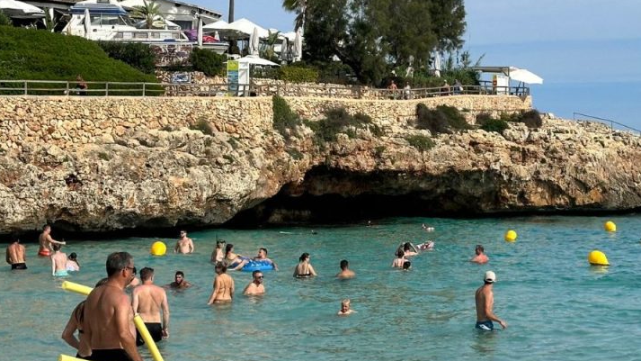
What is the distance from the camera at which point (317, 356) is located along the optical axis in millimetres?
15292

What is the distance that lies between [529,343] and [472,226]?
2337cm

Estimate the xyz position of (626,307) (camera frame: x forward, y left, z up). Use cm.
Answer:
(2036, -678, -281)

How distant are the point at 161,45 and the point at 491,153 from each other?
63.7 ft

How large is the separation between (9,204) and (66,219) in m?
2.23

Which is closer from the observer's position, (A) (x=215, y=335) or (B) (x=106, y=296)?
(B) (x=106, y=296)

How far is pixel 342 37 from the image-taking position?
5161 cm

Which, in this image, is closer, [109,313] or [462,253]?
[109,313]

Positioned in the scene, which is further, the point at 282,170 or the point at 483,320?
the point at 282,170

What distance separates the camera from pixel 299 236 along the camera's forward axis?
3577 centimetres

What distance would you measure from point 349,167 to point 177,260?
43.0 ft

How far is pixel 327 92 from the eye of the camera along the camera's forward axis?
42.2m

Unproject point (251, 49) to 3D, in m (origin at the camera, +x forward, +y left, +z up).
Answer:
(54.41, 4.07, 7.72)

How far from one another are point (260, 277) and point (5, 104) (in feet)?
44.5

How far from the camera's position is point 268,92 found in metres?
39.0

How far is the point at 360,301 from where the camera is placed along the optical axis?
21.0m

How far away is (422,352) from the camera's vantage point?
1566cm

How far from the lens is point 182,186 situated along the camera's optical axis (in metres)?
33.1

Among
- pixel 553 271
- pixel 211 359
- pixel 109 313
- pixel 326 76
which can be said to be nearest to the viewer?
pixel 109 313

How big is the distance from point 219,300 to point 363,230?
18256mm

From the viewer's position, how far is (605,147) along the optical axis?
45522 millimetres

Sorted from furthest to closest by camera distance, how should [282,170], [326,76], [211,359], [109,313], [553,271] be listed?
1. [326,76]
2. [282,170]
3. [553,271]
4. [211,359]
5. [109,313]

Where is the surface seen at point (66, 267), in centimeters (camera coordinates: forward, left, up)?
(2413, 657, -225)
